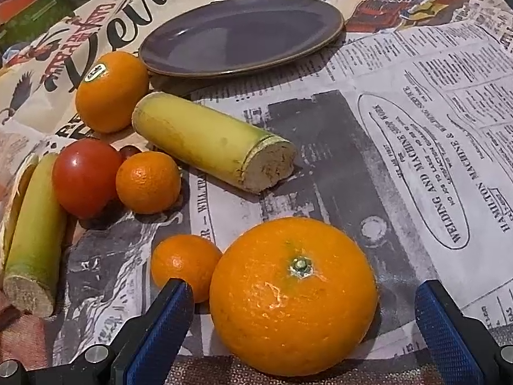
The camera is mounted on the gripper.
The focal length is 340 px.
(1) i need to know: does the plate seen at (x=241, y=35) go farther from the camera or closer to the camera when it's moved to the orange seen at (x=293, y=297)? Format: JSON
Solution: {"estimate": "closer"}
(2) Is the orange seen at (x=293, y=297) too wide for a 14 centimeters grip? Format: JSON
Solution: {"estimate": false}
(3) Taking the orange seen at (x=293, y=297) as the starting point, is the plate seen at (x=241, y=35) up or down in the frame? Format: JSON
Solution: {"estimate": "up"}
